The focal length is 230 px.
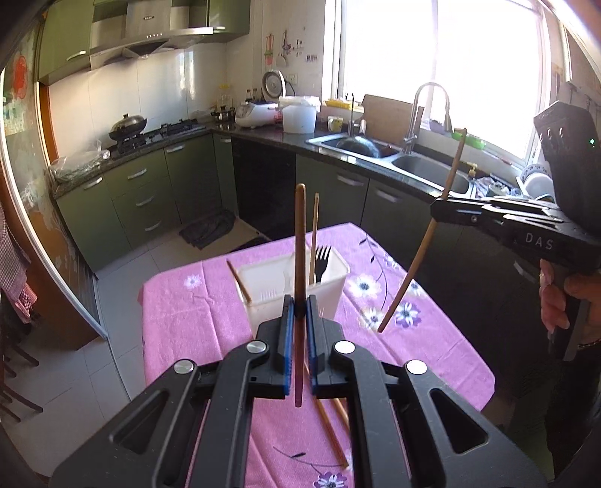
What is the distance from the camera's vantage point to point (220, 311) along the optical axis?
1.378 feet

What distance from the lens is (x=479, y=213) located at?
0.129 meters

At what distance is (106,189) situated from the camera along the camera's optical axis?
43.23 inches

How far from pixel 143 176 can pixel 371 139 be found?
1495 mm

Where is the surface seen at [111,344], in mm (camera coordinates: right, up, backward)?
(-1114, -585, -949)

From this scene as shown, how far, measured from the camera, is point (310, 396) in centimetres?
30.3

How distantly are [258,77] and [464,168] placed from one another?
5.529 feet

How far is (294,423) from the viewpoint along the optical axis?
266 millimetres

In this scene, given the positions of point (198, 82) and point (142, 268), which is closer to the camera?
point (142, 268)

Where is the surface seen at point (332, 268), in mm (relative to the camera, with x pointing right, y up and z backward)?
(50, -33, -330)

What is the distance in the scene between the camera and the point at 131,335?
40.26 inches

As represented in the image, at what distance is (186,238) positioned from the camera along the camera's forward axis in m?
1.716

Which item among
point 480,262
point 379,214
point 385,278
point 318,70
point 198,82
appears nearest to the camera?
point 385,278

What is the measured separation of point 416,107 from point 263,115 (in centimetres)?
92.2

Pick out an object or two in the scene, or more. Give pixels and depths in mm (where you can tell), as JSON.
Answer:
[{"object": "black fork", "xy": [322, 262], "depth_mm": 339}, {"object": "double sink", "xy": [424, 169], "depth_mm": 990}, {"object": "table", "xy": [187, 319], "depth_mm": 399}, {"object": "white two-compartment holder", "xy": [262, 304], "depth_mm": 260}, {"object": "wok", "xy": [127, 125], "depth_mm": 1107}, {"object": "brown chopstick", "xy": [299, 244]}]

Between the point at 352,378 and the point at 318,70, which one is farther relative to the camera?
the point at 318,70

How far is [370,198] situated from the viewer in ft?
2.876

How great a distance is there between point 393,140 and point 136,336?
6.064 ft
